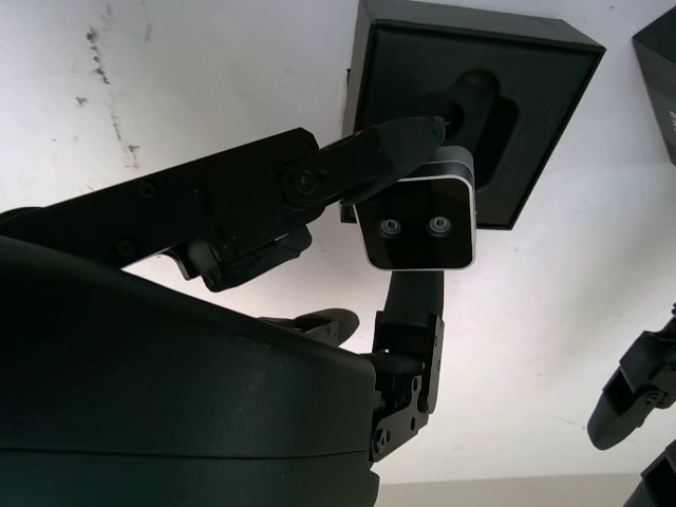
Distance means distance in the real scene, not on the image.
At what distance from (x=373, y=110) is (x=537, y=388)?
0.336 meters

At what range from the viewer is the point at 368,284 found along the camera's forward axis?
0.883 ft

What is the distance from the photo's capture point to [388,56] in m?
0.141

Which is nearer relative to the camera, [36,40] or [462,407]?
[36,40]

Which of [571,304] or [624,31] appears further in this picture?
[571,304]

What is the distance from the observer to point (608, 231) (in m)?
0.261

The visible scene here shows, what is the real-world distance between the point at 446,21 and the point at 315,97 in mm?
68

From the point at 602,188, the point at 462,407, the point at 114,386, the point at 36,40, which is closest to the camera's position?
the point at 114,386

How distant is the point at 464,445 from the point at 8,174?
44.7 centimetres

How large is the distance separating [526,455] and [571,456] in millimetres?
69

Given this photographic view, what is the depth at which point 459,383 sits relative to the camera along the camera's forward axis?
0.360 m

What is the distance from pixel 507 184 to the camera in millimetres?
182

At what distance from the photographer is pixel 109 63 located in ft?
0.562

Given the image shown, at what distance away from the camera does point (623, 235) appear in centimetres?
26.4

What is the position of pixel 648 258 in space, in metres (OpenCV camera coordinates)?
(0.205, 0.003, 0.280)

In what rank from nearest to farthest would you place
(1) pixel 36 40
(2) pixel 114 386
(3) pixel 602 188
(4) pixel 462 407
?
1. (2) pixel 114 386
2. (1) pixel 36 40
3. (3) pixel 602 188
4. (4) pixel 462 407

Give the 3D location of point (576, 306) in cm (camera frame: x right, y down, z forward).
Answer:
(17.4, 4.0, 31.3)

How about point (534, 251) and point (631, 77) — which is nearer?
point (631, 77)

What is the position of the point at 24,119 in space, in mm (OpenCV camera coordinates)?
(-144, -60, 184)

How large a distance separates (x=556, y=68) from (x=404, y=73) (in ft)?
0.184

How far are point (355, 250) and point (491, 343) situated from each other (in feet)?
0.510

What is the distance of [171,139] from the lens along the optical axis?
19.4cm

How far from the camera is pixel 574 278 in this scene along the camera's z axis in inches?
11.42
